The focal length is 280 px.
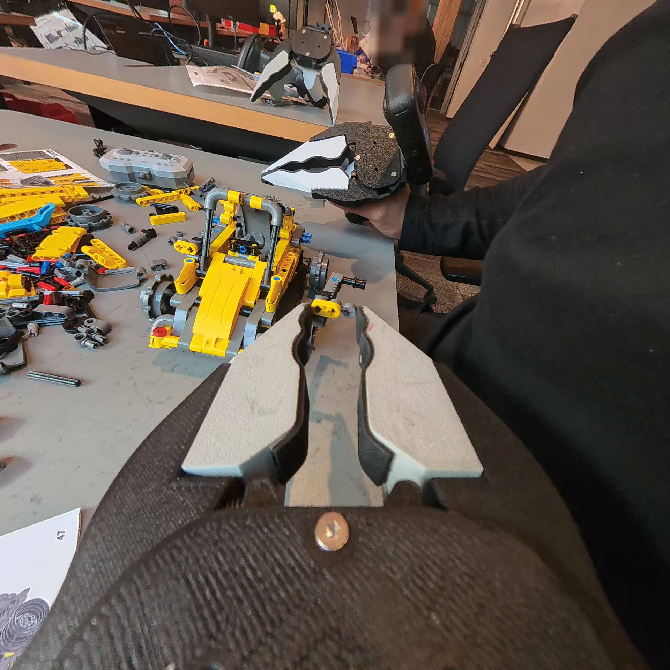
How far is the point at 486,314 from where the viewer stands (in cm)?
23.5

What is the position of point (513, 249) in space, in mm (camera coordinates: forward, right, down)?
(216, 137, -66)

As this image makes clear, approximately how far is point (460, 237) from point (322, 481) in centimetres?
34.3

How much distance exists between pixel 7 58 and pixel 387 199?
0.713 m

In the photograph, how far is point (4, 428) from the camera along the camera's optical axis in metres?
0.158

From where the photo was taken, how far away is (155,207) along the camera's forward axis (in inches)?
14.28

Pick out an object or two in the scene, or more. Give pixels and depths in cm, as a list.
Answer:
- black axle [353,282]: 18.7 cm
- grey table [109,435]: 16.5 cm
- grey battery box [145,166]: 37.0 cm
- grey hub [319,268]: 26.3 cm
- booklet [36,565]: 12.3 cm
- printed sheet [36,166]: 38.6 cm

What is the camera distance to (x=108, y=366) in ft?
0.640

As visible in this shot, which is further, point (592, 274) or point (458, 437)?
point (592, 274)

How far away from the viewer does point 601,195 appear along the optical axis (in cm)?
16.5

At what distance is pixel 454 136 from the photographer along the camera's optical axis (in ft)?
3.481

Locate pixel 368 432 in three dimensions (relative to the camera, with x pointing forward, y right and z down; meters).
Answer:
(0.072, 0.009, 0.025)

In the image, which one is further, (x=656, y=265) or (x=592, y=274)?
(x=592, y=274)

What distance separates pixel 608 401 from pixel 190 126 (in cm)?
72.0

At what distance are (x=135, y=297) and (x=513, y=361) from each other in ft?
1.016

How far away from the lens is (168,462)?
65mm

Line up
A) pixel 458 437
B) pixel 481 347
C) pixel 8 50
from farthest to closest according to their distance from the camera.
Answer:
pixel 8 50 > pixel 481 347 > pixel 458 437

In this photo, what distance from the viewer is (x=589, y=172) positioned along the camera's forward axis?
0.572 feet
